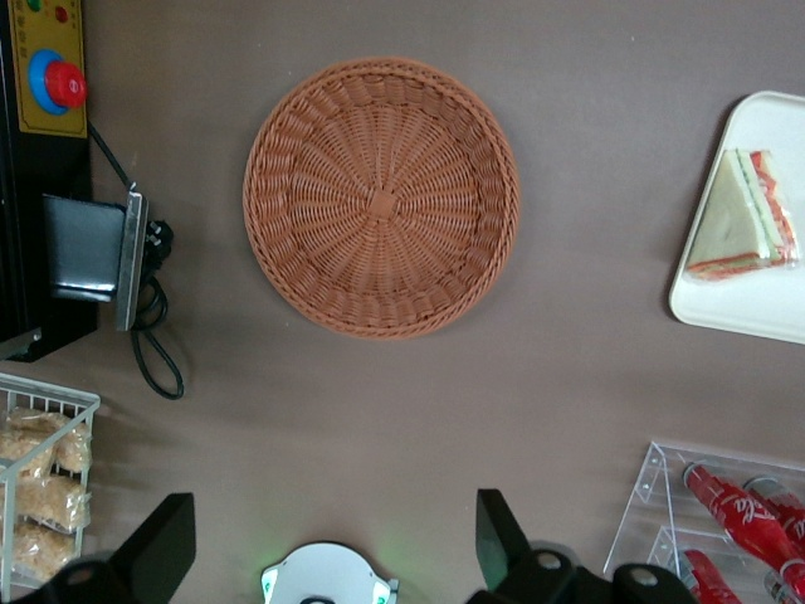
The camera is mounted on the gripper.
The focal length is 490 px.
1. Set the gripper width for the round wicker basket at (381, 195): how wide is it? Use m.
0.292
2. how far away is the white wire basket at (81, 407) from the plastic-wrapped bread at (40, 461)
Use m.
0.074
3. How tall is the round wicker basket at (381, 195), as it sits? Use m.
0.055
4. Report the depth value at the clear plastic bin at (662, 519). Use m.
0.682
